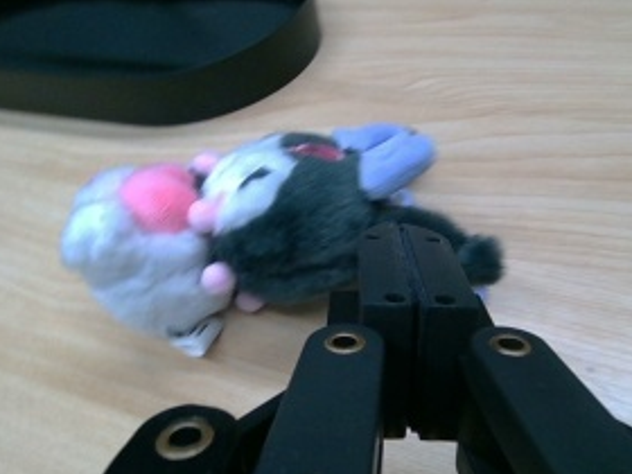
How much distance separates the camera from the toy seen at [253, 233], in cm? approx. 14.8 centimeters
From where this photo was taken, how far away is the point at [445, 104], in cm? approx. 23.9 centimeters
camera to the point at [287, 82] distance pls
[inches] approx. 10.9 inches
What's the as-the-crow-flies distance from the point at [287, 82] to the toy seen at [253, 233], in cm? approx. 15.4 centimeters
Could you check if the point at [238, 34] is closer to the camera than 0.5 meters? yes
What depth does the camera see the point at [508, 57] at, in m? approx. 0.256 meters
